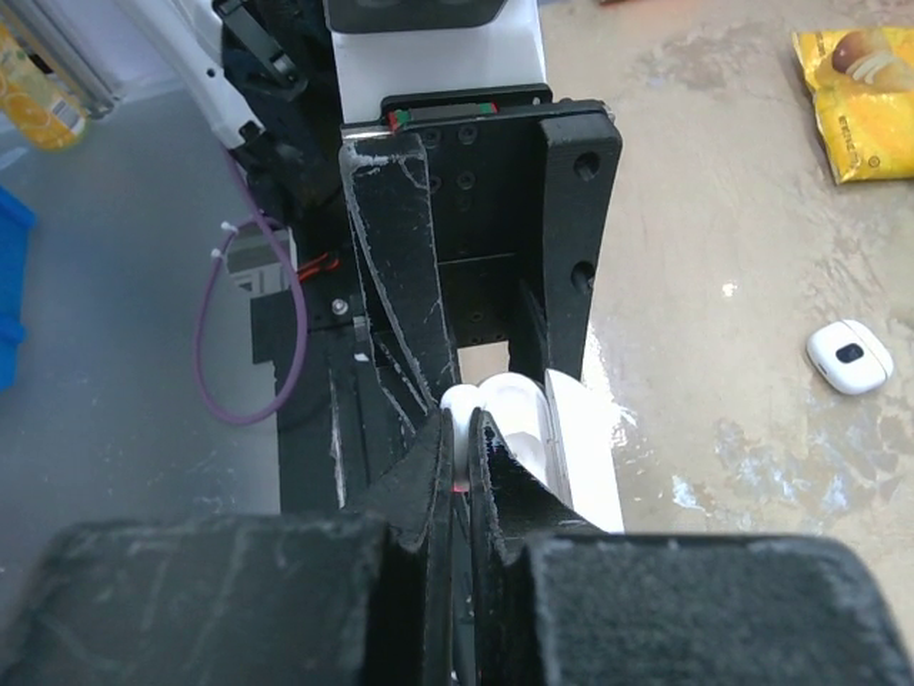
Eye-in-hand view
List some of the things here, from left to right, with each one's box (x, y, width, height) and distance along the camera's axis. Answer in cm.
1. blue plastic bin: [0, 187, 36, 205]; 55.6 cm
2. yellow snack package: [0, 23, 87, 127]; 59.0 cm
3. yellow snack package: [793, 27, 121, 156]; 48.9 cm

